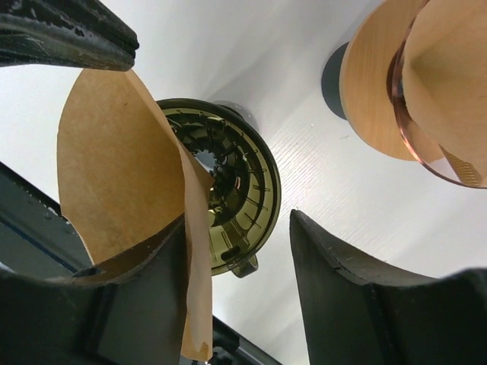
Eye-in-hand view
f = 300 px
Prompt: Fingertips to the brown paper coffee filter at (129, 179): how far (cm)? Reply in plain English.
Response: Distance is 6.0 cm.

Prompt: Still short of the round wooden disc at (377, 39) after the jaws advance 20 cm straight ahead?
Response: no

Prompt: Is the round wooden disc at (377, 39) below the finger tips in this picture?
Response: No.

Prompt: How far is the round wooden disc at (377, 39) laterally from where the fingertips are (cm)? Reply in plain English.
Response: That's 9.0 cm to the right.

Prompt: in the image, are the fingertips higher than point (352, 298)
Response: Yes.

